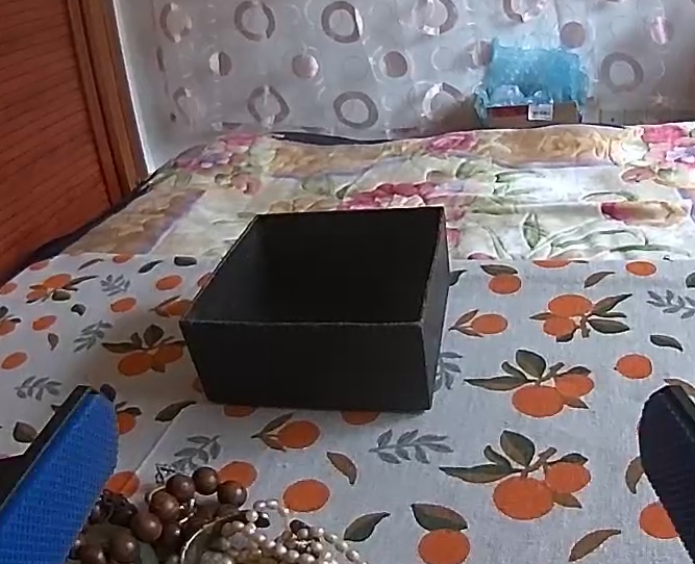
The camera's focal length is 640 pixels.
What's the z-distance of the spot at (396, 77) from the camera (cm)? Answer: Approx. 214.0 cm.
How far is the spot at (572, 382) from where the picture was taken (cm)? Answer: Approx. 32.3 cm.
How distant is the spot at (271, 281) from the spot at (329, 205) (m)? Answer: Approx. 0.901 m.
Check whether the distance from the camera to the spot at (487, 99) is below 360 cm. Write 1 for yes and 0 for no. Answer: 1
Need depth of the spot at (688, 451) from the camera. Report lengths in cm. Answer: Approx. 8.6 cm.
